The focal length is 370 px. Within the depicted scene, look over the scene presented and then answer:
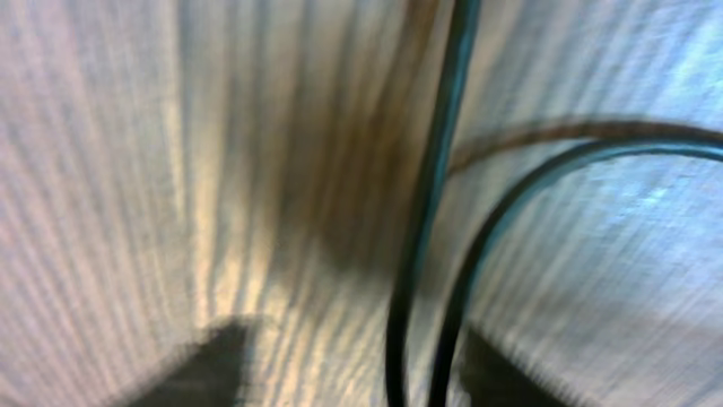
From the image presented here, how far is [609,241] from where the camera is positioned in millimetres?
90

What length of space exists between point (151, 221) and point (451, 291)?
0.094 m

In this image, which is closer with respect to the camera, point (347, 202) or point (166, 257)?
point (347, 202)

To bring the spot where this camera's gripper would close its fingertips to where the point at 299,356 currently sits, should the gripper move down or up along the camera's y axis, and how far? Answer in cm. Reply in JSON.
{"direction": "down", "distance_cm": 2.3}

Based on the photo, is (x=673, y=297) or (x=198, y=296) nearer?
(x=673, y=297)

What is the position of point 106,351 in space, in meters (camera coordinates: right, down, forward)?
(-0.109, 0.065, 0.158)

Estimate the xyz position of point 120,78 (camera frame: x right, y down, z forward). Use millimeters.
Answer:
(-59, -30, 90)

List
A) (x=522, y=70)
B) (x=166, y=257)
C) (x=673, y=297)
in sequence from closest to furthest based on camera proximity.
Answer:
(x=522, y=70)
(x=673, y=297)
(x=166, y=257)

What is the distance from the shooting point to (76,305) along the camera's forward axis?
14.4 centimetres

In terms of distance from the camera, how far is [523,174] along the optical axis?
3.36 inches

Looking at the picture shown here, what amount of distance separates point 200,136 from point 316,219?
0.037 m

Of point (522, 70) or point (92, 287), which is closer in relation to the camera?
point (522, 70)

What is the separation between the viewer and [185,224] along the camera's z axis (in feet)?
0.365

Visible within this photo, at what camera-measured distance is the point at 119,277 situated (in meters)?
0.130

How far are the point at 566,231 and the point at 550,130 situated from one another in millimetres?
28

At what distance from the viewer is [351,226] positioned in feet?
0.332

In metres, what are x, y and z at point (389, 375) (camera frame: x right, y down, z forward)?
(0.011, 0.064, 0.134)

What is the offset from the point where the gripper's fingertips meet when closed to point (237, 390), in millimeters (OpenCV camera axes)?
(-27, 8, -13)

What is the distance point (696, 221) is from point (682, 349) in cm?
4.6

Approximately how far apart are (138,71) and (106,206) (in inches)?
1.90

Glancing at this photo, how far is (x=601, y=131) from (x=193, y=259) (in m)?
0.118

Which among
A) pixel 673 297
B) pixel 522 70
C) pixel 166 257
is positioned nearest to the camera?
pixel 522 70

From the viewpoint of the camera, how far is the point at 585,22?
68 mm

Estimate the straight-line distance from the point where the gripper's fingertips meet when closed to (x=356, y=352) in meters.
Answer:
0.039

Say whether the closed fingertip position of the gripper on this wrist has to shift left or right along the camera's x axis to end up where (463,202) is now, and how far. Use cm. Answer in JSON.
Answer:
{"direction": "right", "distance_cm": 2.7}

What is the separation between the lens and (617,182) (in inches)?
3.25

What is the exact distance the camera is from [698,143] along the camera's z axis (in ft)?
0.245
